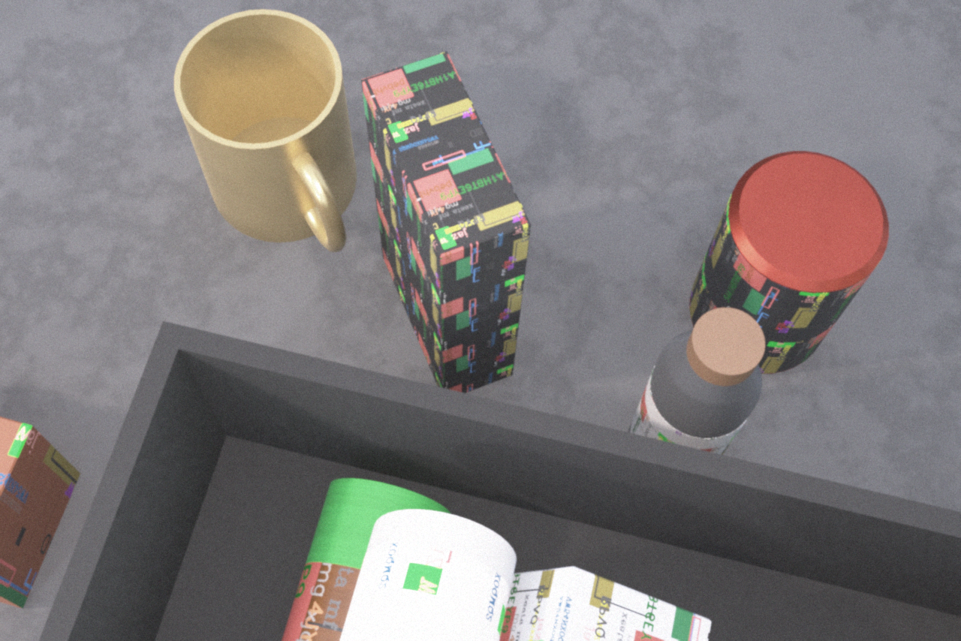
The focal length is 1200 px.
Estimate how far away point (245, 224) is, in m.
0.65
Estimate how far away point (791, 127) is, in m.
0.70
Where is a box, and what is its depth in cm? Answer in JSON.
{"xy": [447, 221], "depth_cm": 47.8}
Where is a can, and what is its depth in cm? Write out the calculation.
Position in the image: (793, 251)
Endpoints: (723, 212), (851, 300)
Size in pixels = sqrt((851 - 723)**2 + (300 - 212)**2) = 155 px
True size ~ 7.2 cm
Distance from the camera = focal length * true size / size in pixels = 1200 * 7.2 / 155 = 55.7 cm
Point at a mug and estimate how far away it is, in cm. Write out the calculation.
Position in the image: (266, 102)
Endpoints: (247, 10), (281, 242)
Size in pixels = sqrt((281 - 247)**2 + (242 - 10)**2) = 234 px
True size ~ 12.4 cm
Distance from the camera = focal length * true size / size in pixels = 1200 * 12.4 / 234 = 63.6 cm
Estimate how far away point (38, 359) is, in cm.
63.2
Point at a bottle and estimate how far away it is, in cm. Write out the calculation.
Position in the image: (704, 383)
Endpoints: (657, 360), (756, 401)
Size in pixels = sqrt((756 - 657)**2 + (401 - 360)**2) = 107 px
True size ~ 4.6 cm
Distance from the camera = focal length * true size / size in pixels = 1200 * 4.6 / 107 = 51.6 cm
